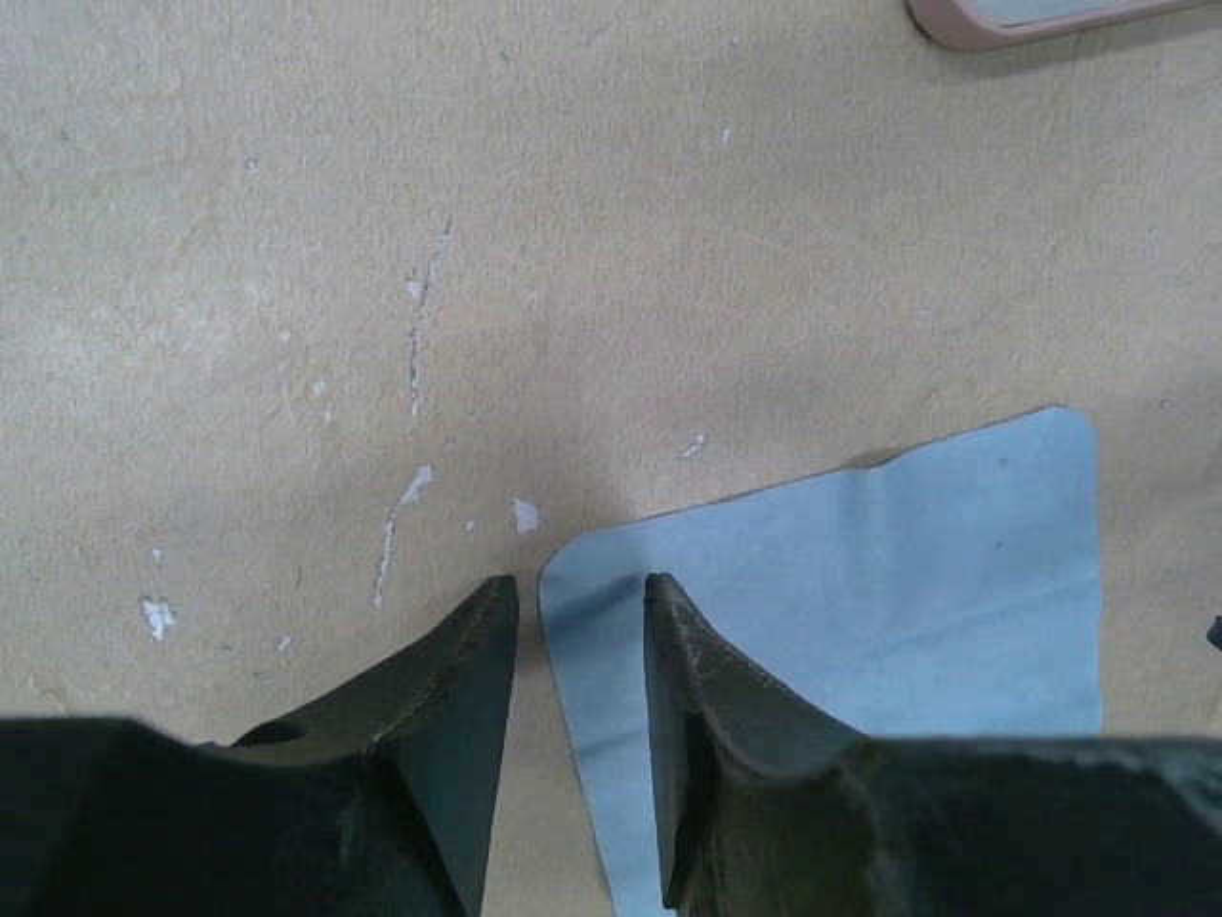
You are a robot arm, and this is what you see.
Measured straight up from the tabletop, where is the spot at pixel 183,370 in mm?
0 mm.
